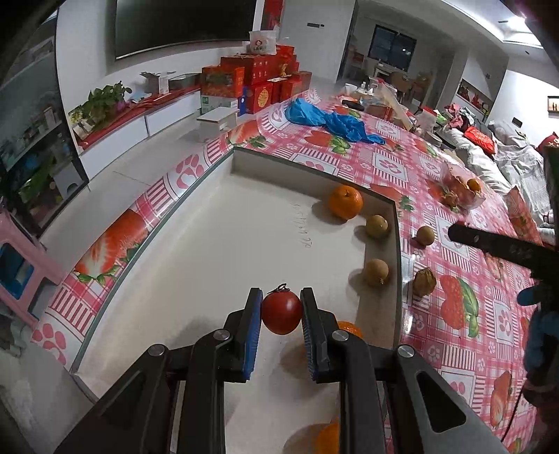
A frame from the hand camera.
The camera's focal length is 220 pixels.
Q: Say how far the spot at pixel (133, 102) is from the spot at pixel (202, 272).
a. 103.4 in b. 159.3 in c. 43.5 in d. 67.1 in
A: d
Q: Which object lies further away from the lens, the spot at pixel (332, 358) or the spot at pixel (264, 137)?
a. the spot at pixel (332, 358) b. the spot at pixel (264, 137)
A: b
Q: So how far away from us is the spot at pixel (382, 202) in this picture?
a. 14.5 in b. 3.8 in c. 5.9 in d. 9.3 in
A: d
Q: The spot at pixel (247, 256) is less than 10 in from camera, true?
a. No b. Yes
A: b
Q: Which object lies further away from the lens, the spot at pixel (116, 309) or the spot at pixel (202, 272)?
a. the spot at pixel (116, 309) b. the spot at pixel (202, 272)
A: b
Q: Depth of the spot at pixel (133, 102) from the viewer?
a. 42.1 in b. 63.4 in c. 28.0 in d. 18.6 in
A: a
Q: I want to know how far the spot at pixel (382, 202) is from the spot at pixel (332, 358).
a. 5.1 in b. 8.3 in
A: b
